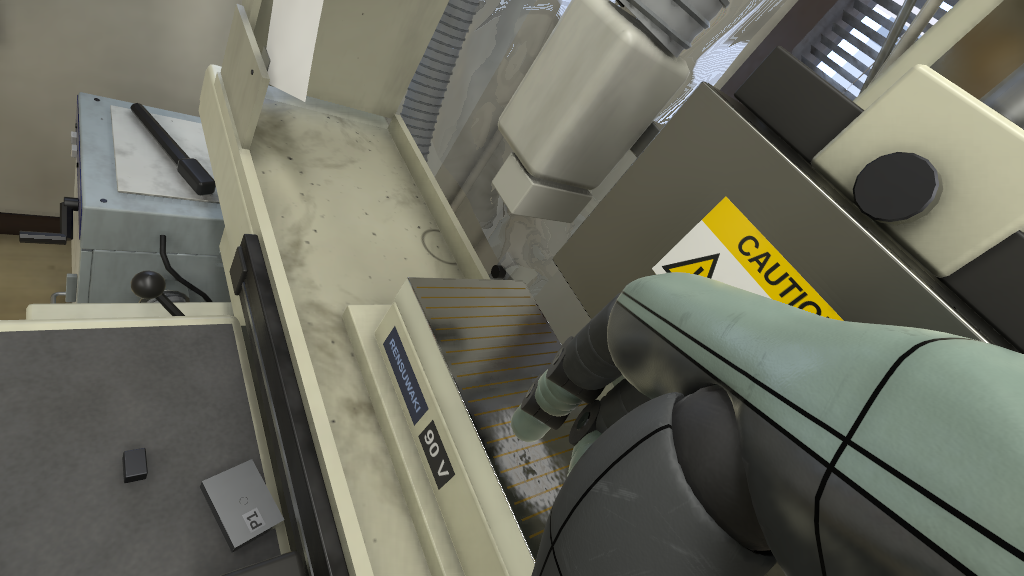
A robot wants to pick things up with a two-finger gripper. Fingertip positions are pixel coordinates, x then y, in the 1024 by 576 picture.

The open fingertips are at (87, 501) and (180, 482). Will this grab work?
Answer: No

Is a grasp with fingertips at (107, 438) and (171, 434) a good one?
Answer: No

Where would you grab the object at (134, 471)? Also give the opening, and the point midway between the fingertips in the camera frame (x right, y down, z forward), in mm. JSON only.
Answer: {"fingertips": [[103, 473], [162, 462]], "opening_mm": 37, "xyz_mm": [-296, 140, 390]}

